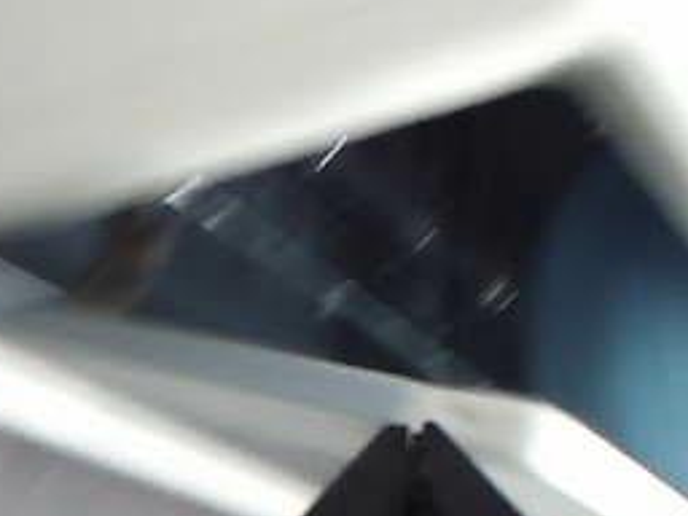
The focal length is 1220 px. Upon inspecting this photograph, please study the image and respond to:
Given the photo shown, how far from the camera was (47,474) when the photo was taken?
32.5 centimetres

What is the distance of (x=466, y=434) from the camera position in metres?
0.16

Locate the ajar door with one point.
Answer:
(339, 431)

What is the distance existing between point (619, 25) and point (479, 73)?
0.02 m

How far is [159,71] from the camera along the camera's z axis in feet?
0.54

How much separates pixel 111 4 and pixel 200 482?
0.19 m

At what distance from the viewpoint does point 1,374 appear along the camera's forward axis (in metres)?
0.27

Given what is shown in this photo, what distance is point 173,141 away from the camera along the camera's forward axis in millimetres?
158

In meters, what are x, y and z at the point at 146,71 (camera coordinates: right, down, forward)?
(-0.027, -0.025, 0.165)

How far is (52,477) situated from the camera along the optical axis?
32.5cm

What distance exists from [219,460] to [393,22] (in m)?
0.21

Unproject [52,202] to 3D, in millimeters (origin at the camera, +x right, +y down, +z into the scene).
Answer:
(-41, -8, 176)

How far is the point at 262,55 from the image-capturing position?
0.15 meters

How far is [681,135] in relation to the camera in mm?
152
